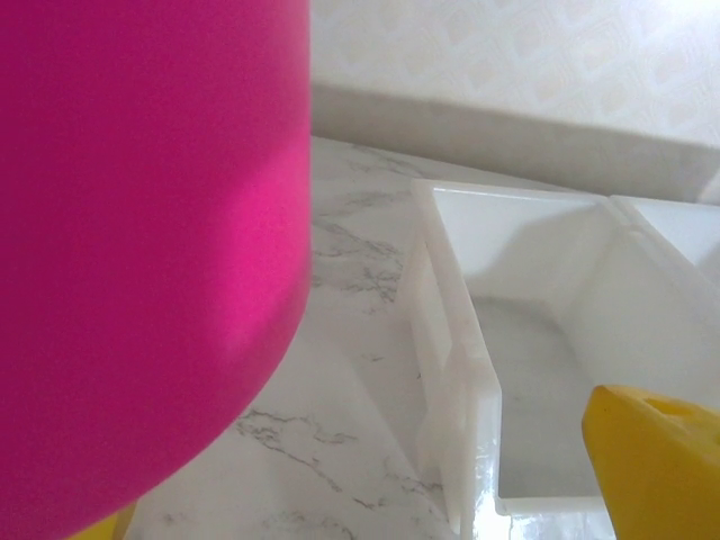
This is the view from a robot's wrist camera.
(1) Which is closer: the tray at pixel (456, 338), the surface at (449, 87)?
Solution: the tray at pixel (456, 338)
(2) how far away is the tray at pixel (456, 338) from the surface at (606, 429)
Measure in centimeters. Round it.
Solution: about 8 centimetres
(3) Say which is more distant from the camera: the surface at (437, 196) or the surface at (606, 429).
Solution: the surface at (437, 196)
